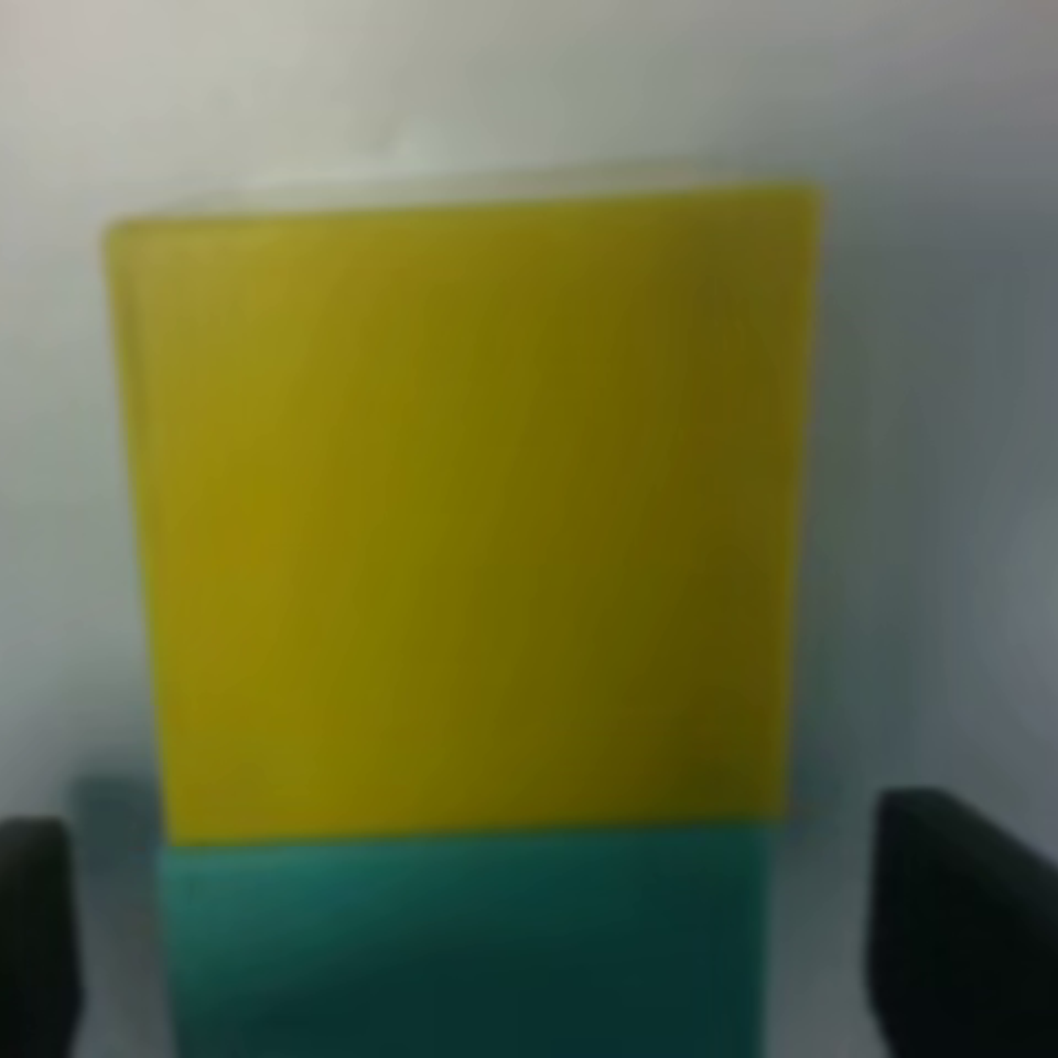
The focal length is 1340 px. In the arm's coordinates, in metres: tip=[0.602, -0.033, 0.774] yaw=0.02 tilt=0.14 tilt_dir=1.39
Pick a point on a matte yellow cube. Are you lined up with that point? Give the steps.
Matte yellow cube: pixel (466, 457)
Spot straight below the gripper: (442, 865)
Gap right in the picture ≈ -0.002 m
Gap up in the picture ≈ 0.043 m
Picture right, in the arm's axes = (cos(yaw), sin(yaw)) = (cos(0.02), sin(0.02)) = (1.000, 0.020)
Picture up, in the arm's axes = (-sin(yaw), cos(yaw)) = (-0.020, 1.000)
Move = gap right · picture right + gap up · picture up = -0.002 · (1.000, 0.020) + 0.043 · (-0.020, 1.000) = (-0.003, 0.043) m
Target = tip + move = (0.602, -0.033) + (-0.003, 0.043) = (0.599, 0.010) m
Distance to move = √((-0.003)² + 0.043²) = 0.043 m
Lined up (within 0.02 m)? 0.043 ≥ 0.02, so no
